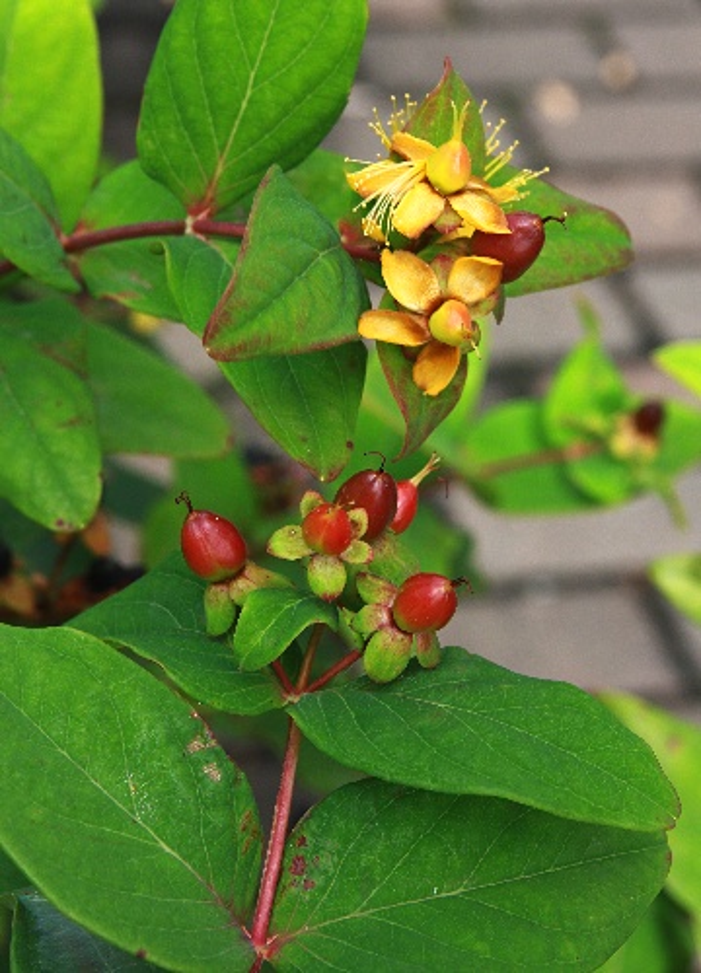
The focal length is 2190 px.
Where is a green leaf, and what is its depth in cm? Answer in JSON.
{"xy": [493, 742], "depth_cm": 28.7}
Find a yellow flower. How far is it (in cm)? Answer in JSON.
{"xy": [435, 183], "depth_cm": 30.4}
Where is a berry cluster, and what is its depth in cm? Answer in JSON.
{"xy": [337, 569], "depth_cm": 30.6}
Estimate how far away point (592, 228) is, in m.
0.333
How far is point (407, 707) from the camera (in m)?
0.300
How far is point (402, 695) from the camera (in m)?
0.303
